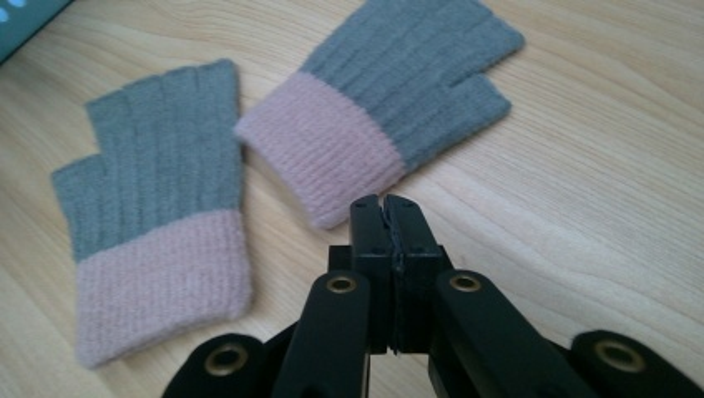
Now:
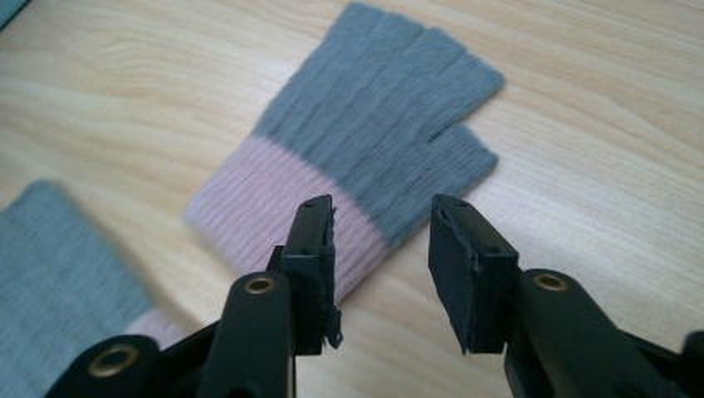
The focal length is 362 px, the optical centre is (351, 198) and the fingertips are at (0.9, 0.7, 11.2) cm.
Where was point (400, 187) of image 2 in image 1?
[422, 119]
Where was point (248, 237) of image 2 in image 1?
[288, 147]
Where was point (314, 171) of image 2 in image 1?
[349, 101]
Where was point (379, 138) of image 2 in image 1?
[407, 79]
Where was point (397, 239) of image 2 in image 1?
[415, 162]
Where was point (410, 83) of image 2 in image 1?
[440, 38]
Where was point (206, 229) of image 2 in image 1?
[254, 139]
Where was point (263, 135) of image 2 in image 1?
[308, 71]
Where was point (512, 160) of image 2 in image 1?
[525, 109]
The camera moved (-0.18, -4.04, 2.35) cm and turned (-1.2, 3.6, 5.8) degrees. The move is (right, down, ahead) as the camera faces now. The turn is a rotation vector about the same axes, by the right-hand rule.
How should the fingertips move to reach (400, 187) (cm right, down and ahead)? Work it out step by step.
Same point in image 1: (422, 119)
Lens distortion: small
With the camera's turn undone = (422, 119) rotated by (1.2, -3.6, -5.8) degrees = (390, 106)
Parallax in y = 106 − 187 = -81 px
Pixels from centre = 106 − 198 = -92 px
Depth = (focal length × move down − pixels from centre × move ahead) / parallax = (362 × (-4.04) − (-92) × 2.35) / (-81) = (-1462.48 − (-216.2)) / (-81) = -1246.28 / (-81) = 15.4 cm
Right of the camera = (x − centre x) × depth / focal length = (400 − 351) × 15.4 / 362 = 2.1 cm
Down from the camera = (y − centre y) × depth / focal length = (187 − 198) × 15.4 / 362 = -0.5 cm
Offset = (right, down, depth) − fingertips = (2.1, -0.5, 15.4) − (0.9, 0.7, 11.2) = (1.2, -1.2, 4.2) cm
Between the fingers? no
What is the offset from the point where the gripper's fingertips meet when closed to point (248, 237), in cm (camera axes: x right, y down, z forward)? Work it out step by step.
Same point in image 1: (288, 147)
Lens distortion: small
With the camera's turn undone = (288, 147) rotated by (1.2, -3.6, -5.8) degrees = (259, 146)
Parallax in y = 146 − 237 = -91 px
Pixels from centre = 146 − 198 = -52 px
Depth = (focal length × move down − pixels from centre × move ahead) / parallax = (362 × (-4.04) − (-52) × 2.35) / (-91) = (-1462.48 − (-122.2)) / (-91) = -1340.28 / (-91) = 14.7 cm
Right of the camera = (x − centre x) × depth / focal length = (248 − 351) × 14.7 / 362 = -4.2 cm
Down from the camera = (y − centre y) × depth / focal length = (237 − 198) × 14.7 / 362 = 1.6 cm
Offset = (right, down, depth) − fingertips = (-4.2, 1.6, 14.7) − (0.9, 0.7, 11.2) = (-5.1, 0.9, 3.5) cm
Between the fingers? no
